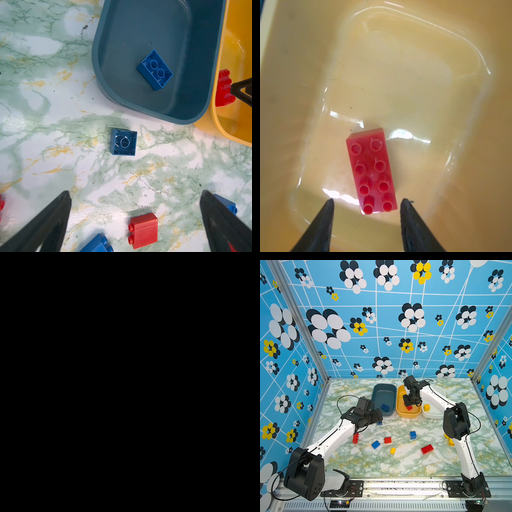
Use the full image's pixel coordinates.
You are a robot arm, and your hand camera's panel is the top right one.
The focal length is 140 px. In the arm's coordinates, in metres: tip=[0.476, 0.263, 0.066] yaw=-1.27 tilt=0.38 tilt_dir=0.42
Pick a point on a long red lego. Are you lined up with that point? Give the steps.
Long red lego: at (371, 170)
Going straight down, the gripper lands at: (366, 188)
Error right in the image ≈ 0.005 m
Error up in the image ≈ 0.013 m
Image right, in the arm's axes = (cos(yaw), sin(yaw)) = (cos(-1.27), sin(-1.27)) = (0.296, -0.955)
Image up, in the arm's axes = (-sin(yaw), cos(yaw)) = (0.955, 0.296)
Move = error right · image right + error up · image up = 0.005 · (0.296, -0.955) + 0.013 · (0.955, 0.296) = (0.014, -0.001) m
New position = tip + move = (0.476, 0.263) + (0.014, -0.001) = (0.490, 0.262) m
Length of the move = √(0.014² + (-0.001)²) = 0.014 m
Lined up (within 0.02 m)? 0.014 < 0.02, so yes
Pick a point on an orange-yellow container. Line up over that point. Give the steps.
Orange-yellow container: at (483, 156)
Going straight down, the gripper lands at: (366, 188)
Error right in the image ≈ 0.090 m
Error up in the image ≈ 0.027 m
Image right, in the arm's axes = (cos(yaw), sin(yaw)) = (cos(-1.27), sin(-1.27)) = (0.296, -0.955)
Image up, in the arm's axes = (-sin(yaw), cos(yaw)) = (0.955, 0.296)
Move = error right · image right + error up · image up = 0.090 · (0.296, -0.955) + 0.027 · (0.955, 0.296) = (0.052, -0.078) m
New position = tip + move = (0.476, 0.263) + (0.052, -0.078) = (0.528, 0.185) m
Length of the move = √(0.052² + (-0.078)²) = 0.094 m
Lined up to begin with (within 0.02 m)? 0.094 ≥ 0.02, so no
